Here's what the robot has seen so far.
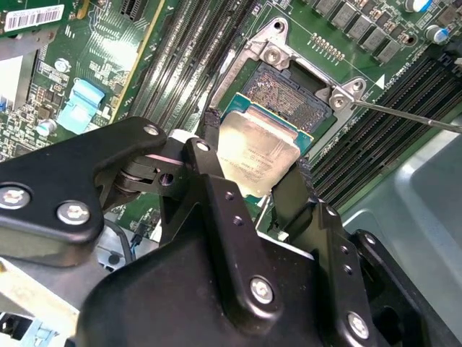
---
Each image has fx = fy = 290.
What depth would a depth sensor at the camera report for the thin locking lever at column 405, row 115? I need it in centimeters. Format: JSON {"answer_cm": 12.7}
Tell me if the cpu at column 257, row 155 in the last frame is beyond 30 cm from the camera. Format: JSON {"answer": false}
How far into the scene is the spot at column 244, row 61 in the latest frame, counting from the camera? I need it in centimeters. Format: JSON {"answer_cm": 15.7}
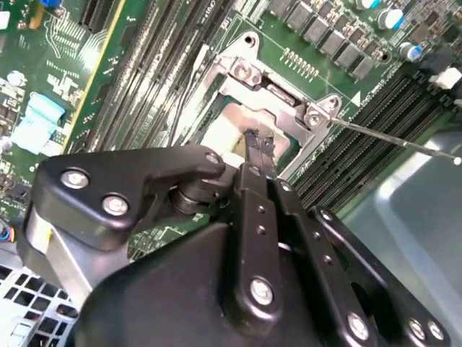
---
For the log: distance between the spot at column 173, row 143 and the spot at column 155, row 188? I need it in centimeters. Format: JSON {"answer_cm": 7.8}
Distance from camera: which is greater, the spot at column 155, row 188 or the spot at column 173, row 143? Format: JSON {"answer": "spot at column 173, row 143"}
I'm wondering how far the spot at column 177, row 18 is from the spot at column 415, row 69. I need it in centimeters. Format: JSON {"answer_cm": 11.7}
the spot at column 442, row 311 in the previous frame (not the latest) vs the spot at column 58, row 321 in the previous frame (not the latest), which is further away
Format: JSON {"answer": "spot at column 442, row 311 in the previous frame (not the latest)"}
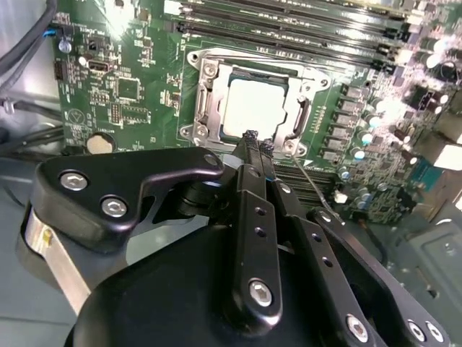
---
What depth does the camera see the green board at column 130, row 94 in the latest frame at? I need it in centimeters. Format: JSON {"answer_cm": 21.1}
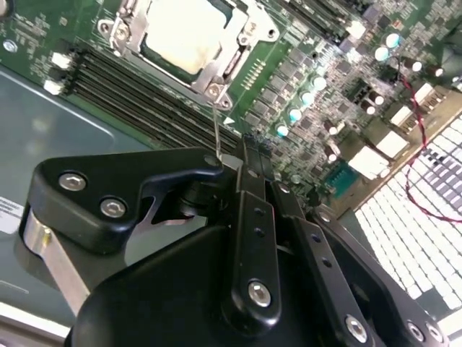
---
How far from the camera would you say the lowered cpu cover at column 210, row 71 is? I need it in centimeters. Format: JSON {"answer_cm": 19.1}
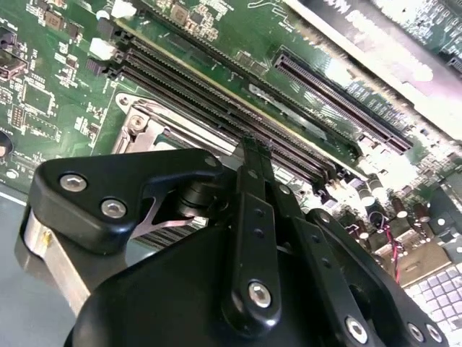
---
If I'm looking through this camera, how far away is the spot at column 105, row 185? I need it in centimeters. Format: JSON {"answer_cm": 7.7}
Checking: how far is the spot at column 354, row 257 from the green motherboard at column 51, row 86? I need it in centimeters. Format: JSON {"answer_cm": 17.7}
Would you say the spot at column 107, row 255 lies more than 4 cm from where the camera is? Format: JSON {"answer": true}
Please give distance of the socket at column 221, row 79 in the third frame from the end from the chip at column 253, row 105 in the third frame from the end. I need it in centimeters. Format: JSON {"answer_cm": 2.8}
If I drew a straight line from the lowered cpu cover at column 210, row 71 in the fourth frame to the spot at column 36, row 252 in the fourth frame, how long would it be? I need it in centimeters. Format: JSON {"answer_cm": 15.0}
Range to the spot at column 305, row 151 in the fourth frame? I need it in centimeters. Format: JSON {"answer_cm": 22.4}
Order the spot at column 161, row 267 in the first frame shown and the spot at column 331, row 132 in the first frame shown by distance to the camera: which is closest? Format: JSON {"answer": "spot at column 161, row 267 in the first frame shown"}
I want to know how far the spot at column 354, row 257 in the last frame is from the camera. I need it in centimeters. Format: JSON {"answer_cm": 9.9}
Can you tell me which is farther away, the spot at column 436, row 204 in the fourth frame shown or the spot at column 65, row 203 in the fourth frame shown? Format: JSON {"answer": "spot at column 436, row 204 in the fourth frame shown"}
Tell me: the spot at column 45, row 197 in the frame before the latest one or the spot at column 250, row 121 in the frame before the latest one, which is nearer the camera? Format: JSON {"answer": "spot at column 45, row 197 in the frame before the latest one"}
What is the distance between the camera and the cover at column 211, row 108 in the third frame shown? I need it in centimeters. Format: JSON {"answer_cm": 20.9}
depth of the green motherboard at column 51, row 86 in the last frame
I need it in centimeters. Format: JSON {"answer_cm": 16.3}
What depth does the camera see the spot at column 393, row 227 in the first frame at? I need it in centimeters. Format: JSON {"answer_cm": 17.4}
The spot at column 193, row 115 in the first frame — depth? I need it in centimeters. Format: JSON {"answer_cm": 17.6}
